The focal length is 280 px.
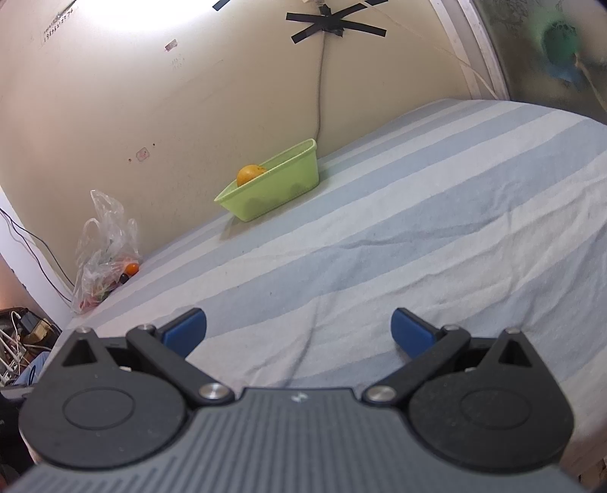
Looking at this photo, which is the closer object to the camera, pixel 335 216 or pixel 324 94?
pixel 335 216

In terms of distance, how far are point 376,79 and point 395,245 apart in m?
0.474

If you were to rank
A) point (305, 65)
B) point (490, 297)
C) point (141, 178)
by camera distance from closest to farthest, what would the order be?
point (490, 297), point (305, 65), point (141, 178)

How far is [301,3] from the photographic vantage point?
0.424 m

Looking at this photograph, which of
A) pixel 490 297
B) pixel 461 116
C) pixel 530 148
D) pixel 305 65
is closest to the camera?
pixel 490 297

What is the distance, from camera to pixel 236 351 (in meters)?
0.199

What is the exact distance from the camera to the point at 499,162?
209 millimetres

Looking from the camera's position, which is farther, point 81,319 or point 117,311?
point 81,319

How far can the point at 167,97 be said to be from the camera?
50.9 cm

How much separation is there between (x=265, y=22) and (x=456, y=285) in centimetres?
58.6

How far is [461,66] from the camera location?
0.477 meters

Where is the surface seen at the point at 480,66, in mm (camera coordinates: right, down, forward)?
(410, -399, 440)

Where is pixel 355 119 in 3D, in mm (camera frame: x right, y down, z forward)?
(123, -265, 553)

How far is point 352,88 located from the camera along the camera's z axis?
1.707ft

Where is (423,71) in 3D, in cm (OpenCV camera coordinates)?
(28.0, -38.1, 49.5)

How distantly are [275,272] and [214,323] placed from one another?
75mm

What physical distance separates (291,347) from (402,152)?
0.292 metres

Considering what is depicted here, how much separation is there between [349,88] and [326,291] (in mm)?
486

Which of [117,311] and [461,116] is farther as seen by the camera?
[117,311]

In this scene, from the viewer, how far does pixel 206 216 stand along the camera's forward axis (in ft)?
2.136

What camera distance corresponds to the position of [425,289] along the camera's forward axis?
0.519 feet

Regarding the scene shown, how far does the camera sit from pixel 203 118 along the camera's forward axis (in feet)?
1.772

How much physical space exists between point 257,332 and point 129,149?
58.5 cm
